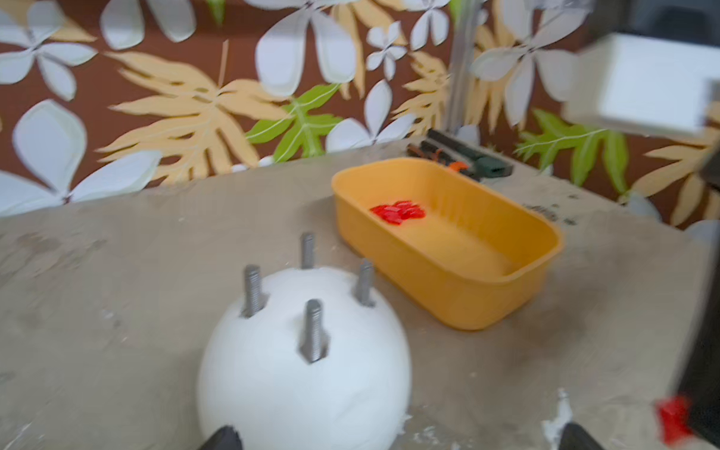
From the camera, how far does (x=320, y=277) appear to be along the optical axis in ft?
0.738

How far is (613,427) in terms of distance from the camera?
0.931ft

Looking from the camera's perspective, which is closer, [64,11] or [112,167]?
[64,11]

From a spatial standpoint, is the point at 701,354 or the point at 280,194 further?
the point at 280,194

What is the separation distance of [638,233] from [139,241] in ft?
2.111

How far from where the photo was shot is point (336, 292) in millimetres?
214

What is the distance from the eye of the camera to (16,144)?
49.9 cm

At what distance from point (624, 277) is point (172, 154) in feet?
2.035

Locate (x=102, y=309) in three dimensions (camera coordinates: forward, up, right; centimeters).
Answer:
(36.6, -6.7, -21.5)

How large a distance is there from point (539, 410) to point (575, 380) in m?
0.051

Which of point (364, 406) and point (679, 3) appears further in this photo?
point (364, 406)

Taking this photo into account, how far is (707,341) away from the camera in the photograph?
0.124m

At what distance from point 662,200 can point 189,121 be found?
2.497ft

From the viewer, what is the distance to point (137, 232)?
46.8 cm

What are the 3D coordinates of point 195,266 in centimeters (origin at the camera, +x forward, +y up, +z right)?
(42.1, -3.9, -16.1)

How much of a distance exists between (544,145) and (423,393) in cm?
64.1

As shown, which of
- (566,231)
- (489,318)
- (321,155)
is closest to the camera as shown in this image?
(489,318)

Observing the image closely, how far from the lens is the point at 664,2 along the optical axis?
0.292ft

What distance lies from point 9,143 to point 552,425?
24.24 inches

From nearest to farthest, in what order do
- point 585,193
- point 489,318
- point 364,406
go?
point 364,406, point 489,318, point 585,193

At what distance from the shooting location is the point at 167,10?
1.737ft

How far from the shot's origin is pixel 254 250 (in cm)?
45.0

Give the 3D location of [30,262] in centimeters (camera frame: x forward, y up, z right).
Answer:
(41.5, -3.3, -30.8)
